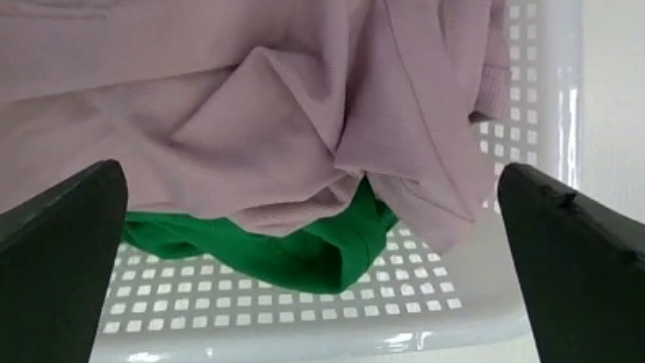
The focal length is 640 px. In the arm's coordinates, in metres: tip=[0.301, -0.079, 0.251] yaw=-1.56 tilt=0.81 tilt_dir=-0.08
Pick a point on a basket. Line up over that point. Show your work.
Basket: at (292, 327)
Going straight down, the gripper lands at: (291, 118)
Offset right in the image ≈ 0.001 m
Offset up in the image ≈ -0.098 m
Image right, in the arm's axes = (cos(yaw), sin(yaw)) = (cos(-1.56), sin(-1.56)) = (0.011, -1.000)
Image up, in the arm's axes = (-sin(yaw), cos(yaw)) = (1.000, 0.011)
Move = offset right × image right + offset up × image up = 0.001 × (0.011, -1.000) + (-0.098) × (1.000, 0.011) = (-0.098, -0.002) m
Target = tip + move = (0.301, -0.079) + (-0.098, -0.002) = (0.203, -0.081) m
Distance to move = √((-0.098)² + (-0.002)²) = 0.098 m
Already lined up (within 0.02 m)? 0.098 ≥ 0.02, so no
